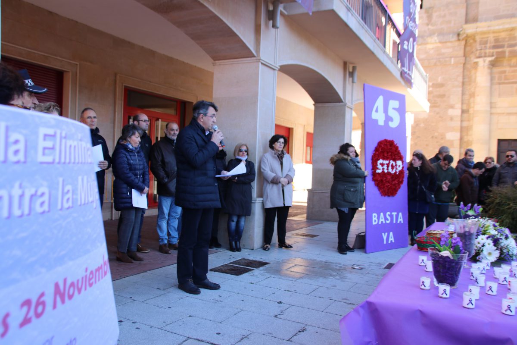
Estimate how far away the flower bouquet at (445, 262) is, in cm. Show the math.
Opposite edges: (447, 231), (448, 285)
Actual span ~ 29.8 cm
Span in the image = sqrt((448 - 447)**2 + (285 - 231)**2) = 54 px
Focal length ~ 410 px
Depth = focal length * actual span / span in the image = 410 * 29.8 / 54 = 226.3 cm
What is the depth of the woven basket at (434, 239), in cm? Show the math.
Opposite edges: (418, 249), (453, 232)
Actual span ~ 31.7 cm
Span in the image = sqrt((453 - 418)**2 + (249 - 232)**2) = 39 px
Depth = focal length * actual span / span in the image = 410 * 31.7 / 39 = 333.3 cm
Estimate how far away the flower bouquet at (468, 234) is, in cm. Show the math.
Opposite edges: (477, 205), (467, 258)
Actual span ~ 37.1 cm
Span in the image = sqrt((477 - 467)**2 + (258 - 205)**2) = 54 px
Depth = focal length * actual span / span in the image = 410 * 37.1 / 54 = 281.7 cm
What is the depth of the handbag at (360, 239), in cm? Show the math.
Opposite edges: (360, 232), (360, 249)
Actual span ~ 28.1 cm
Span in the image = 249 - 232 = 17 px
Depth = focal length * actual span / span in the image = 410 * 28.1 / 17 = 677.7 cm
